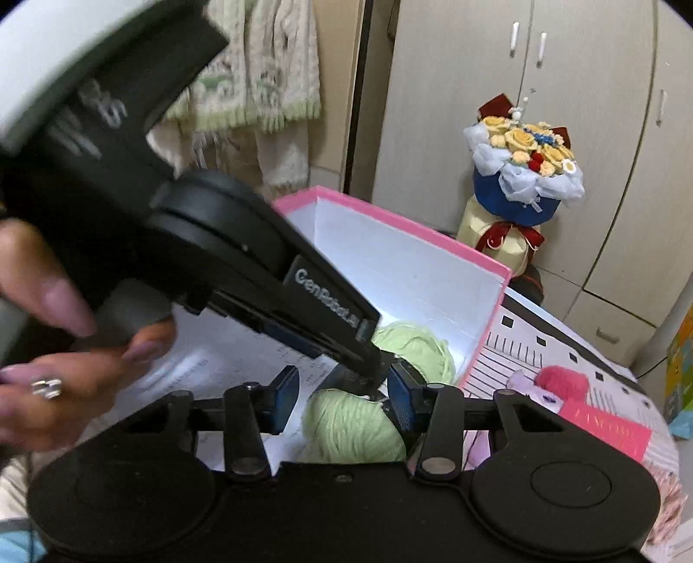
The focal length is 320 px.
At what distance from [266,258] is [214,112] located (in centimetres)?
85.9

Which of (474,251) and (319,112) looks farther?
(319,112)

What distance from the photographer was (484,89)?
63.3 cm

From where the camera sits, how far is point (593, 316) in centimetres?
77.8

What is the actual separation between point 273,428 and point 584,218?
36.14 inches

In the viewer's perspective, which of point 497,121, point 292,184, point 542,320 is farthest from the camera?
point 292,184

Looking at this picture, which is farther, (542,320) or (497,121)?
(497,121)

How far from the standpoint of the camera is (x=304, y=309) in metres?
0.091

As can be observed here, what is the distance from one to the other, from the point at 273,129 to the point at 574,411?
3.339ft

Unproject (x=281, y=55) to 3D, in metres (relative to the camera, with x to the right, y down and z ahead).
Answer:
(-0.185, -0.743, 0.761)

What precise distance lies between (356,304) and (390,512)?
0.072 metres

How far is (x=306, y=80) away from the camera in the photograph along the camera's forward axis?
0.817m

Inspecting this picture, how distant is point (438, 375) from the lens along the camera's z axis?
0.210 m

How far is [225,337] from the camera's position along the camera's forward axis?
292 millimetres

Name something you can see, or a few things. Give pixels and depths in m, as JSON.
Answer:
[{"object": "striped white cloth", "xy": [533, 342], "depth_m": 0.347}]

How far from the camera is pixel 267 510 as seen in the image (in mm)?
45

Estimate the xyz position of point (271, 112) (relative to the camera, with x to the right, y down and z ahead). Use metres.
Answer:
(-0.215, -0.571, 0.846)

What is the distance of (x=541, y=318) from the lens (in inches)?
15.43
